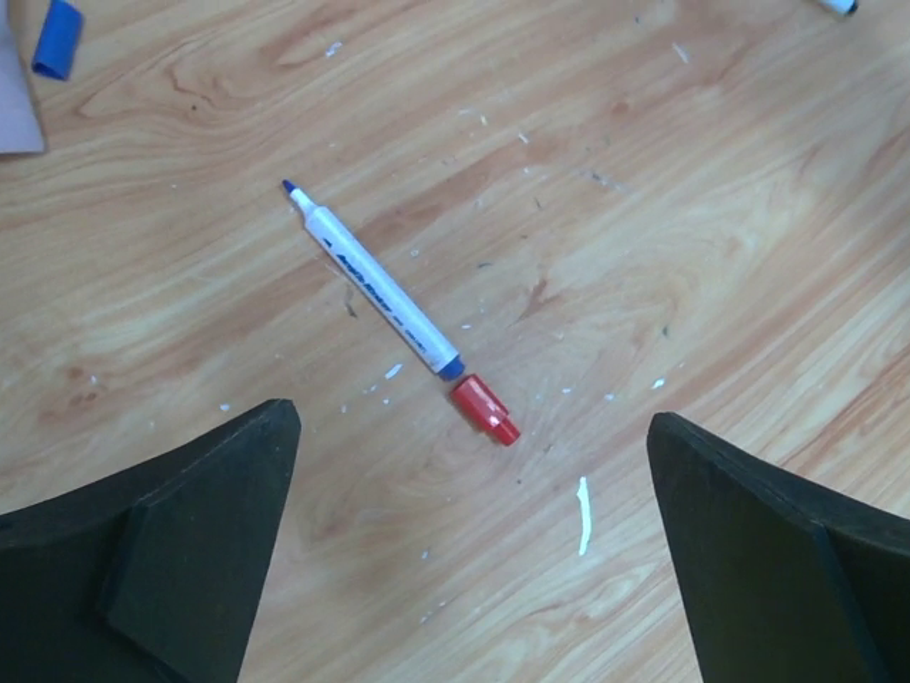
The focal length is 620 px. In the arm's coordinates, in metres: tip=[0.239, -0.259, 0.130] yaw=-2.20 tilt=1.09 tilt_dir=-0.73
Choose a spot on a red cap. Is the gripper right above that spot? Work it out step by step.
Red cap: at (472, 394)
Going straight down, the gripper lands at: (417, 445)
Offset right in the picture: about 0.022 m
Offset up in the picture: about 0.022 m
Picture right, in the arm's axes = (cos(yaw), sin(yaw)) = (cos(-2.20), sin(-2.20)) = (-0.589, -0.808)
Picture up, in the arm's axes = (-sin(yaw), cos(yaw)) = (0.808, -0.589)
Move = offset right * picture right + offset up * picture up = 0.022 * (-0.589, -0.808) + 0.022 * (0.808, -0.589) = (0.005, -0.031) m
Target = tip + move = (0.239, -0.259) + (0.005, -0.031) = (0.244, -0.290) m
Length of the move = sqrt(0.005^2 + (-0.031)^2) = 0.031 m
Lined up (within 0.02 m)? 0.031 >= 0.02, so no
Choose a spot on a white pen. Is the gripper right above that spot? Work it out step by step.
White pen: at (393, 302)
Going straight down, the gripper lands at: (417, 445)
Offset right in the picture: about -0.014 m
Offset up in the picture: about 0.059 m
Picture right, in the arm's axes = (cos(yaw), sin(yaw)) = (cos(-2.20), sin(-2.20)) = (-0.589, -0.808)
Picture up, in the arm's axes = (-sin(yaw), cos(yaw)) = (0.808, -0.589)
Move = offset right * picture right + offset up * picture up = -0.014 * (-0.589, -0.808) + 0.059 * (0.808, -0.589) = (0.056, -0.023) m
Target = tip + move = (0.239, -0.259) + (0.056, -0.023) = (0.295, -0.282) m
Length of the move = sqrt(0.056^2 + (-0.023)^2) = 0.061 m
Lined up (within 0.02 m)? 0.061 >= 0.02, so no
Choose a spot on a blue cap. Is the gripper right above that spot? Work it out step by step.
Blue cap: at (49, 53)
Going straight down, the gripper lands at: (417, 445)
Offset right in the picture: about -0.159 m
Offset up in the picture: about 0.152 m
Picture right, in the arm's axes = (cos(yaw), sin(yaw)) = (cos(-2.20), sin(-2.20)) = (-0.589, -0.808)
Picture up, in the arm's axes = (-sin(yaw), cos(yaw)) = (0.808, -0.589)
Move = offset right * picture right + offset up * picture up = -0.159 * (-0.589, -0.808) + 0.152 * (0.808, -0.589) = (0.216, 0.039) m
Target = tip + move = (0.239, -0.259) + (0.216, 0.039) = (0.455, -0.220) m
Length of the move = sqrt(0.216^2 + 0.039^2) = 0.219 m
Lined up (within 0.02 m)? 0.219 >= 0.02, so no
